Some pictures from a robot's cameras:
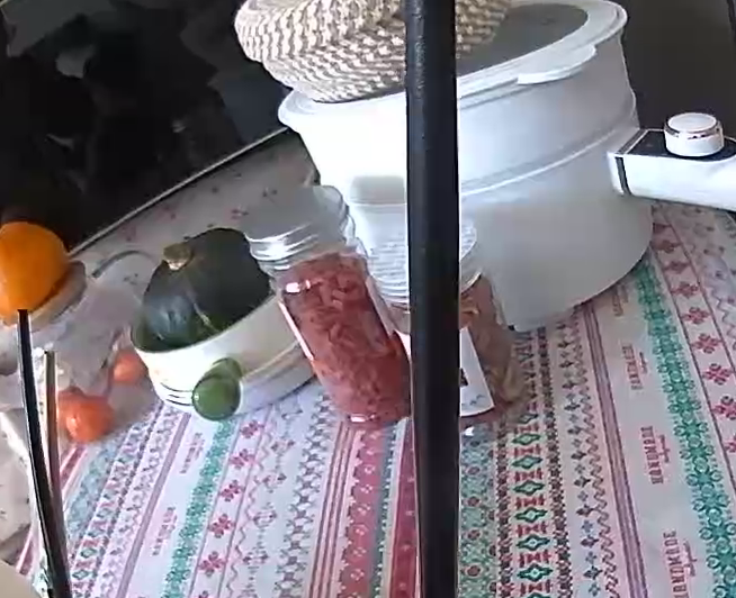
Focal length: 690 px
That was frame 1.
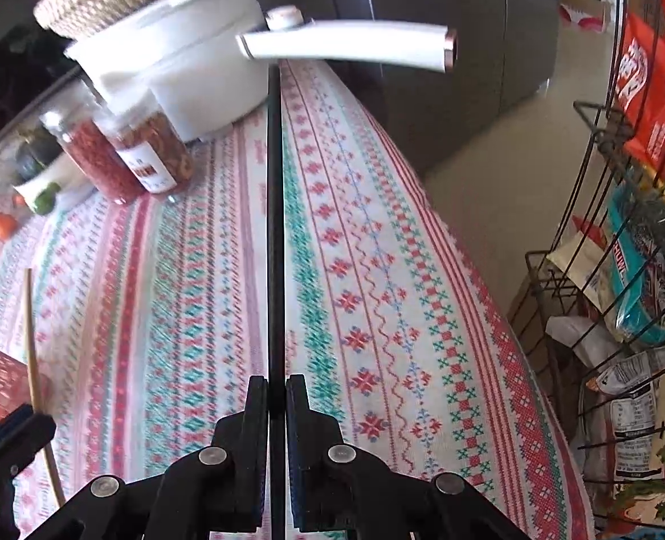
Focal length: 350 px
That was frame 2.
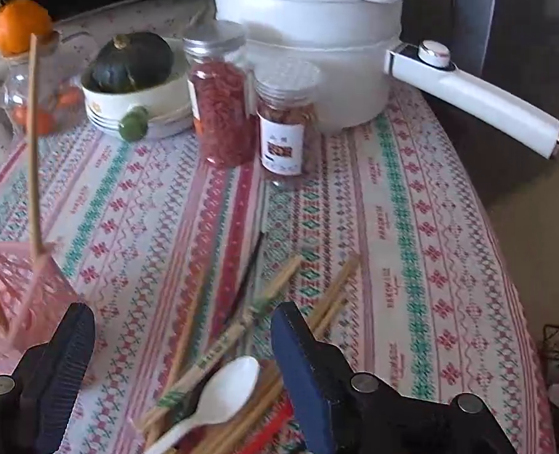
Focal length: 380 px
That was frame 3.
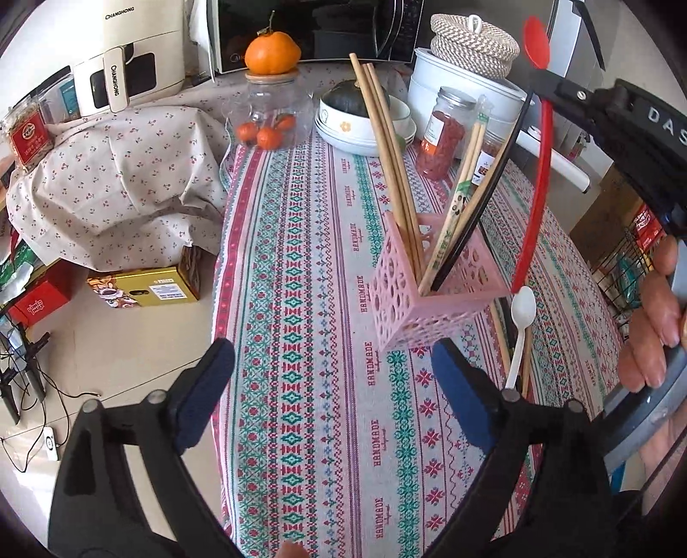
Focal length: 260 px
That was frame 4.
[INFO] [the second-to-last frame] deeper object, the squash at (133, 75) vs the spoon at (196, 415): squash
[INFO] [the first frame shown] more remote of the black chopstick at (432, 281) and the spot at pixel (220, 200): spot at pixel (220, 200)
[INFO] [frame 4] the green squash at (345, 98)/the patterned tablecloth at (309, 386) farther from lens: green squash
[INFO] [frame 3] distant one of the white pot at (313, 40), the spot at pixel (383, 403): white pot at (313, 40)
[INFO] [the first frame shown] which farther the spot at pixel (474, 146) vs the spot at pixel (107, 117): spot at pixel (107, 117)
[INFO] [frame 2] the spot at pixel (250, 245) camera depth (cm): 28
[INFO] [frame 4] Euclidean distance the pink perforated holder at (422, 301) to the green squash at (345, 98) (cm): 34
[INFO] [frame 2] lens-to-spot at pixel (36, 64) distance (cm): 33
